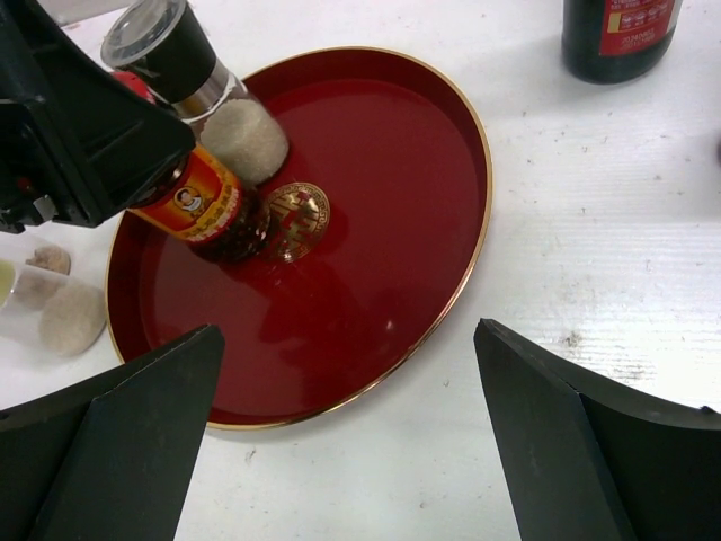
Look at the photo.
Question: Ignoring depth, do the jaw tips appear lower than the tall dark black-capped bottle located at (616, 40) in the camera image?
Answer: Yes.

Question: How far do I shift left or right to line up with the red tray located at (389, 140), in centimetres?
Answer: Measured sideways from the fingers, the position of the red tray located at (389, 140) is 2.6 centimetres right.

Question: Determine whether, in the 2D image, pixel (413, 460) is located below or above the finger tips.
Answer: In the 2D image, pixel (413, 460) is below the finger tips.

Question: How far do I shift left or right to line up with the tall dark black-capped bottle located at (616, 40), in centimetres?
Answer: Measured sideways from the fingers, the position of the tall dark black-capped bottle located at (616, 40) is 15.6 centimetres right.

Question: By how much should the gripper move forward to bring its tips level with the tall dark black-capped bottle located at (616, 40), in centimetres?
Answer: The along-axis distance from the fingertips to the tall dark black-capped bottle located at (616, 40) works out to 18.8 centimetres.

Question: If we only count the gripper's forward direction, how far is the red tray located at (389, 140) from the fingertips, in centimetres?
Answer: The forward offset of the red tray located at (389, 140) from the gripper's fingertips along the approach axis is 20.7 centimetres.

